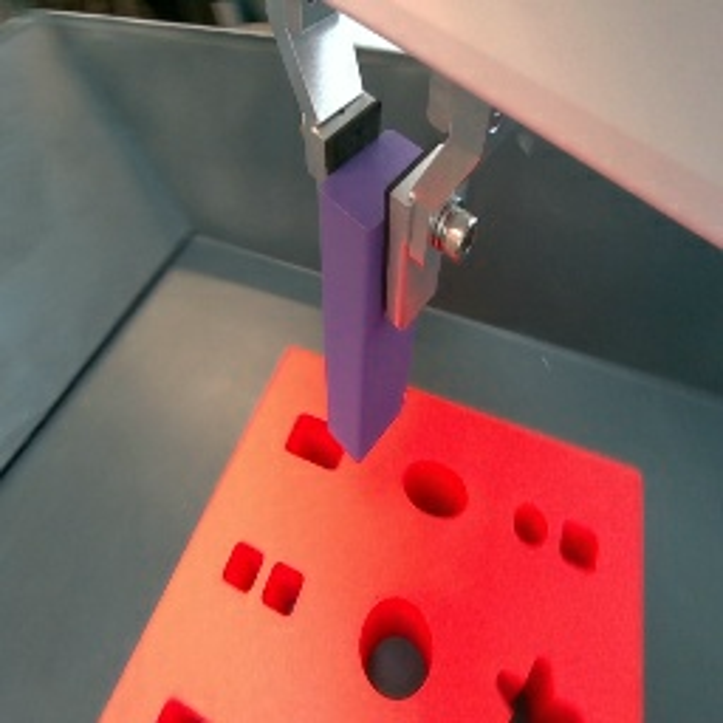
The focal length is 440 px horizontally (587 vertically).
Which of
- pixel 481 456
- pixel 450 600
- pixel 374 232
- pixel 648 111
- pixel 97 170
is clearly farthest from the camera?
pixel 97 170

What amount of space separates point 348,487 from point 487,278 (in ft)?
0.612

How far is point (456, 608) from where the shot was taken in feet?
0.717

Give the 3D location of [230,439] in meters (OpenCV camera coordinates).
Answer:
(-0.095, 0.045, 0.339)

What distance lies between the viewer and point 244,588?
0.255m

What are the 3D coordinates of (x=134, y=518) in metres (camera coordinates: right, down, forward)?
(-0.156, 0.084, 0.311)

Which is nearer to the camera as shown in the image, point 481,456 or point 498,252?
point 481,456

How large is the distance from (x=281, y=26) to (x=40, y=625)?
0.311m

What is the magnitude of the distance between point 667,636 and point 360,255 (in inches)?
10.12

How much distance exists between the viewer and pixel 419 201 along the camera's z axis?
0.377 feet

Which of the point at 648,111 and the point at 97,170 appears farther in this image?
the point at 97,170

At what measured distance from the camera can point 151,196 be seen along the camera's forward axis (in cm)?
44.8

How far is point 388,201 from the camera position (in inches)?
4.88

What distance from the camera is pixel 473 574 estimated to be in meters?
0.226

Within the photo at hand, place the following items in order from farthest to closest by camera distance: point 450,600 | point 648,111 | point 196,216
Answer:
point 196,216
point 450,600
point 648,111

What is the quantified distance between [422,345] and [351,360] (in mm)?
219

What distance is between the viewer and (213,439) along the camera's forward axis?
340 millimetres

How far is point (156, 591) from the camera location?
0.931 feet

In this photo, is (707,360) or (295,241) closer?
(707,360)

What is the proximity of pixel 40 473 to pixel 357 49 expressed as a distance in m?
0.346

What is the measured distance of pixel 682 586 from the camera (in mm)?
263

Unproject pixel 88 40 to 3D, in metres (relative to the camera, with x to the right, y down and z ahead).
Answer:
(-0.250, -0.227, 0.412)

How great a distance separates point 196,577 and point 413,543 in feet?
0.387
